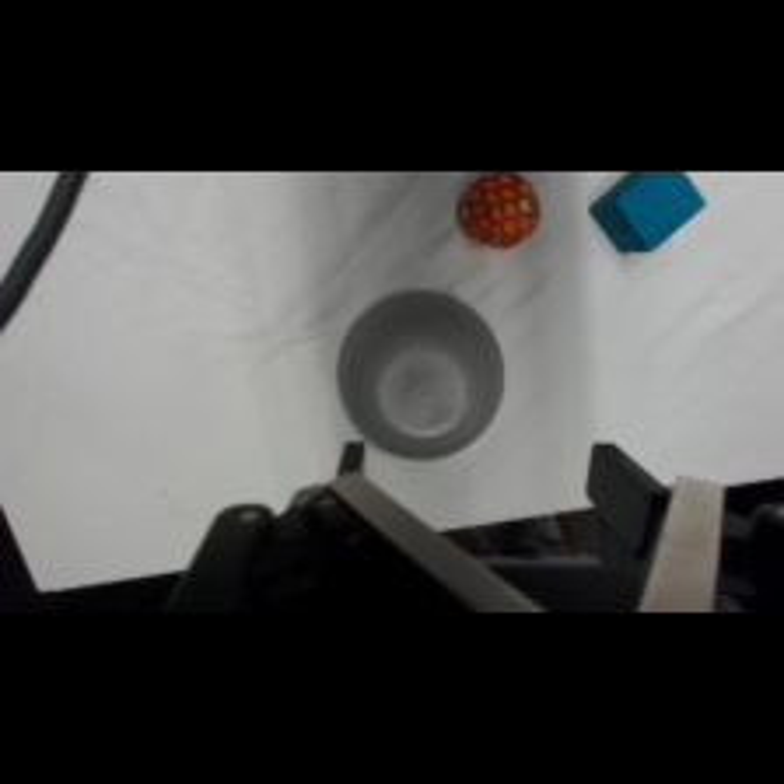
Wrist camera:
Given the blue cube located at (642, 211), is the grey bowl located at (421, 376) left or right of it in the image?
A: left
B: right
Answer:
A
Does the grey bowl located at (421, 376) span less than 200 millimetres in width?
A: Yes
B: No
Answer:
A
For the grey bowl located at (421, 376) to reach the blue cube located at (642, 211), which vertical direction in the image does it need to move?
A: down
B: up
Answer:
B
